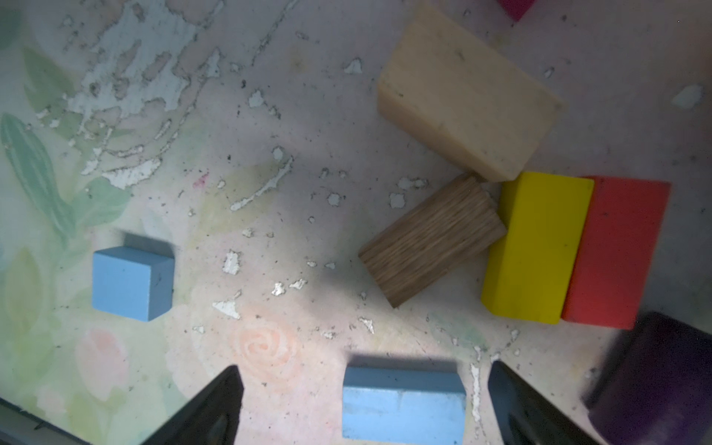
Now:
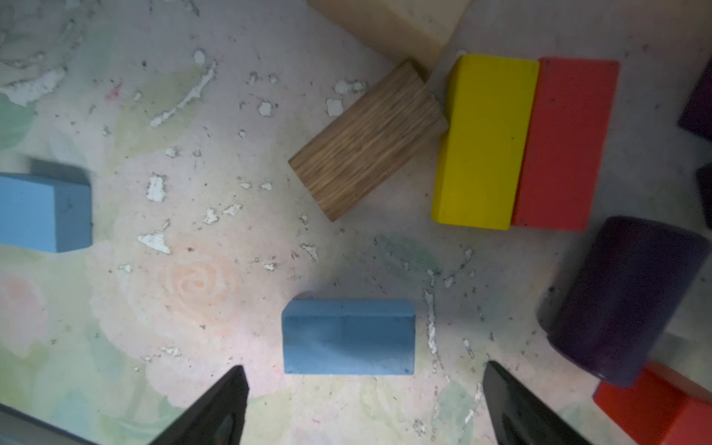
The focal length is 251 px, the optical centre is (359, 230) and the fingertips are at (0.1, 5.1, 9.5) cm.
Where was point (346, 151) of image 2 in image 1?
[412, 250]
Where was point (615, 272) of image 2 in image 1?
[660, 371]
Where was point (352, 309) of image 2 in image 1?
[406, 383]
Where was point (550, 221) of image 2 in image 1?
[598, 320]
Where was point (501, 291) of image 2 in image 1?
[544, 369]
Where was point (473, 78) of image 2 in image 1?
[532, 193]
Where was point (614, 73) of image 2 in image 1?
[666, 192]
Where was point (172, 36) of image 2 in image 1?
[255, 135]
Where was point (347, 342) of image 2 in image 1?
[402, 414]
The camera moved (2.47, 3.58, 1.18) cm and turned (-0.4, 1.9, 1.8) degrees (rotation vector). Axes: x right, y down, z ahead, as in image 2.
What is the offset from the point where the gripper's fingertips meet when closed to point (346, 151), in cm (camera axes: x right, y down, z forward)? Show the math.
Same point in image 1: (412, 250)
Lens distortion: small
Corrected for the turn = (412, 250) rotated by (0.4, -1.9, -1.8) degrees = (404, 247)
Parallax in y = 247 - 151 = 96 px
Pixels from centre = 247 - 230 = 17 px
Depth = (focal length * move down - pixels from centre * move ahead) / parallax = (251 * 3.58 - 17 * 1.18) / 96 = (898.58 - 20.06) / 96 = 878.52 / 96 = 9.2 cm
Right of the camera: about -0.5 cm
Down from the camera: about -2.7 cm
From the fingertips = (right, down, depth) - fingertips = (-0.5, -2.7, 9.2) - (0.1, 5.1, 9.5) = (-0.6, -7.8, -0.3) cm
Between the fingers? no
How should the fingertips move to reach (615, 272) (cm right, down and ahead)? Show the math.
Same point in image 1: (660, 371)
Lens distortion: small
Corrected for the turn = (660, 371) rotated by (0.4, -1.9, -1.8) degrees = (643, 354)
Parallax in y = 354 - 272 = 82 px
Pixels from centre = 354 - 230 = 124 px
Depth = (focal length * move down - pixels from centre * move ahead) / parallax = (251 * 3.58 - 124 * 1.18) / 82 = (898.58 - 146.32) / 82 = 752.26 / 82 = 9.2 cm
Right of the camera = (x - centre x) * depth / focal length = (615 - 359) * 9.2 / 251 = 9.4 cm
Down from the camera = (y - centre y) * depth / focal length = (272 - 230) * 9.2 / 251 = 1.5 cm
From the fingertips = (right, down, depth) - fingertips = (9.4, 1.5, 9.2) - (0.1, 5.1, 9.5) = (9.3, -3.6, -0.3) cm
Between the fingers? no
